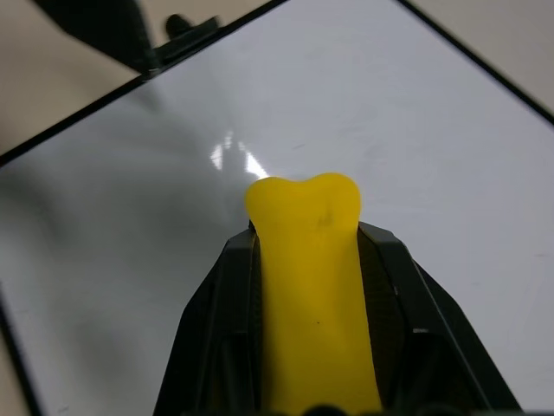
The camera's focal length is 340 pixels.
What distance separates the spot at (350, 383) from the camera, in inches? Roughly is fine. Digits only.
3

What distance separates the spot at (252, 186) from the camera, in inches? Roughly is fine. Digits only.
4

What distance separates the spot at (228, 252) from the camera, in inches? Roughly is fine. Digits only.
3

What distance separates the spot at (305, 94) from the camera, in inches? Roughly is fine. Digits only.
5

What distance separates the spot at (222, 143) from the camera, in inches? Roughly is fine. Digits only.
5

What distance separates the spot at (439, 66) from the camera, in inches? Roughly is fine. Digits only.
5

